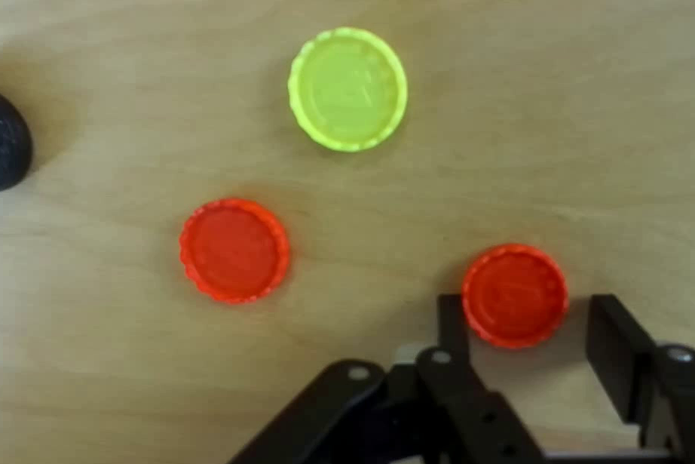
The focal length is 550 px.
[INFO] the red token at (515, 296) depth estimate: 17 centimeters
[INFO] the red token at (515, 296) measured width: 3 centimeters
